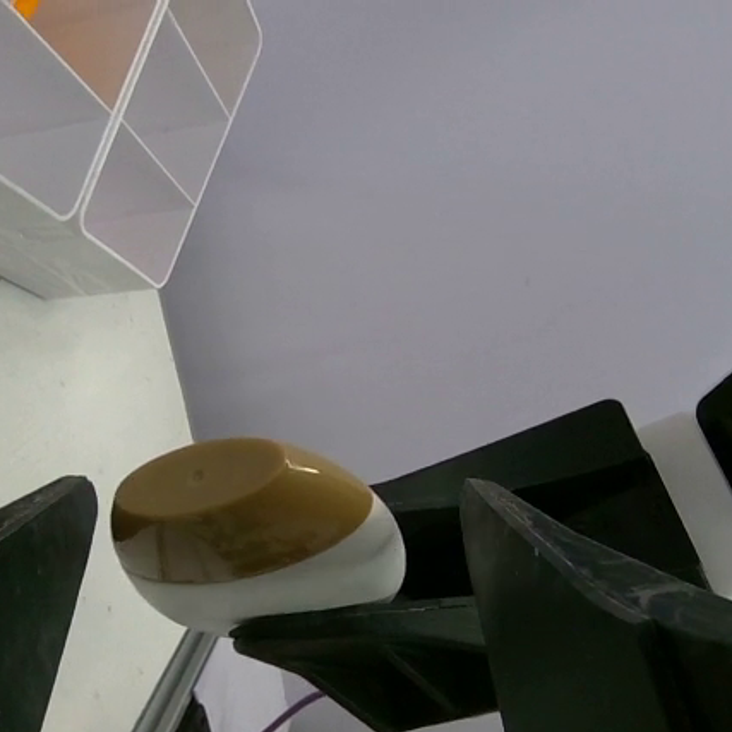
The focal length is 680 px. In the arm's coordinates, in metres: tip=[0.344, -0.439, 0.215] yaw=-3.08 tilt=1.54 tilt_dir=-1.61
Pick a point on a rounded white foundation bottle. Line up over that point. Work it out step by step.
Rounded white foundation bottle: at (252, 532)
Going straight down, the gripper lands at: (274, 493)
Offset right in the picture ≈ -0.014 m
Offset up in the picture ≈ -0.015 m
Picture right, in the arm's axes = (cos(yaw), sin(yaw)) = (cos(-3.08), sin(-3.08)) = (-0.998, -0.062)
Picture up, in the arm's axes = (-sin(yaw), cos(yaw)) = (0.062, -0.998)
Move = offset right · picture right + offset up · picture up = -0.014 · (-0.998, -0.062) + (-0.015) · (0.062, -0.998) = (0.013, 0.016) m
Goal = tip + move = (0.344, -0.439) + (0.013, 0.016) = (0.357, -0.423) m
Length of the move = √(0.013² + 0.016²) = 0.021 m
Already lined up (within 0.02 m)? 0.021 ≥ 0.02, so no
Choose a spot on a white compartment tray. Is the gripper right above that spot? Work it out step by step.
White compartment tray: at (38, 155)
Going straight down, the gripper lands at: (274, 493)
Offset right in the picture ≈ 0.017 m, after correcting for the viewing angle (in raw pixels, the point is left of the landing spot)
Offset up in the picture ≈ 0.189 m
Picture right, in the arm's axes = (cos(yaw), sin(yaw)) = (cos(-3.08), sin(-3.08)) = (-0.998, -0.062)
Picture up, in the arm's axes = (-sin(yaw), cos(yaw)) = (0.062, -0.998)
Move = offset right · picture right + offset up · picture up = 0.017 · (-0.998, -0.062) + 0.189 · (0.062, -0.998) = (-0.005, -0.190) m
Goal = tip + move = (0.344, -0.439) + (-0.005, -0.190) = (0.339, -0.629) m
Length of the move = √((-0.005)² + (-0.190)²) = 0.190 m
Lined up (within 0.02 m)? 0.190 ≥ 0.02, so no
